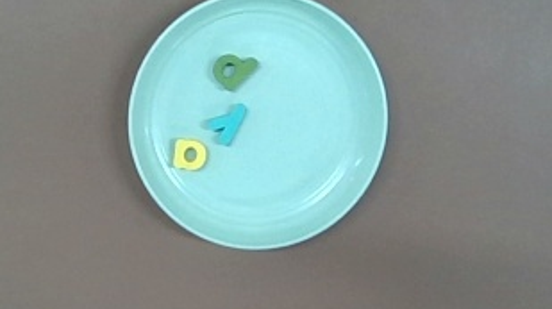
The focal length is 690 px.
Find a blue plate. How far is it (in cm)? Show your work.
Position in the image: (299, 159)
Edges: (129, 119), (386, 119)
Size in pixels = 386 − 129 = 257 px
True size ≈ 19.7 cm
Distance = focal length × true size / size in pixels = 690 × 19.7 / 257 = 52.9 cm
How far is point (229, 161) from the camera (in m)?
0.554
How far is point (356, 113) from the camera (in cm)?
54.3
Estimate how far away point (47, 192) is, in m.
0.560
